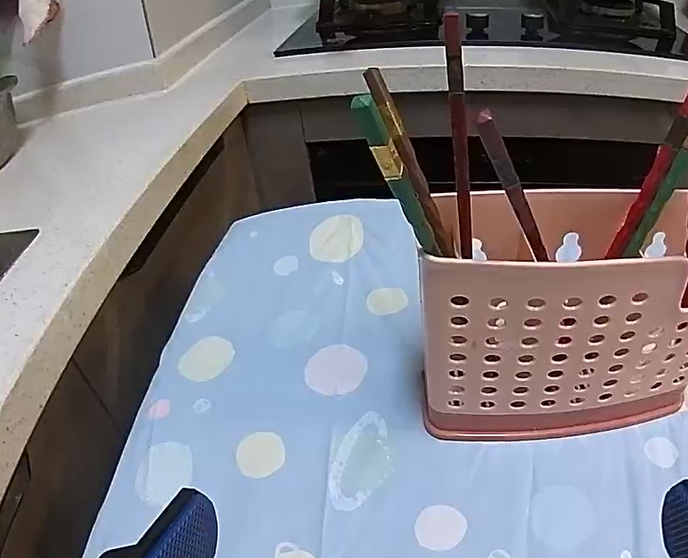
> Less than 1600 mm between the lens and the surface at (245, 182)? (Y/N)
Y
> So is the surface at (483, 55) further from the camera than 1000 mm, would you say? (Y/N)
N
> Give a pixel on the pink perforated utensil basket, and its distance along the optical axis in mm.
(566, 336), 274 mm
